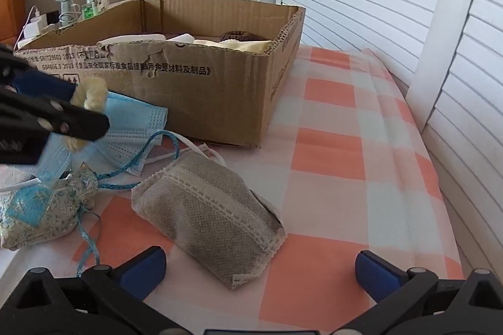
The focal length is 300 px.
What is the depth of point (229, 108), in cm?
19.4
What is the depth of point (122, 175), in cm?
18.9
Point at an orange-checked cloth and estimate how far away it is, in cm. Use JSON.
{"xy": [335, 157], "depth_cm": 22.4}
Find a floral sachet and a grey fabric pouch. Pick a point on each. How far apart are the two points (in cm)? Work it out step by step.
Floral sachet: pixel (42, 208), depth ≈ 13.6 cm
Grey fabric pouch: pixel (212, 220), depth ≈ 15.1 cm
Difference across the image ≈ 10.2 cm
Depth difference = 15.1 − 13.6 = 1.5 cm
Straight-line distance = √(difference across the image² + depth difference²) = √(10.2² + 1.5²) = 10.3 cm
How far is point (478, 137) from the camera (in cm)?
24.4
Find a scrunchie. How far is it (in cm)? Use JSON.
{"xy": [92, 94], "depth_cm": 14.8}
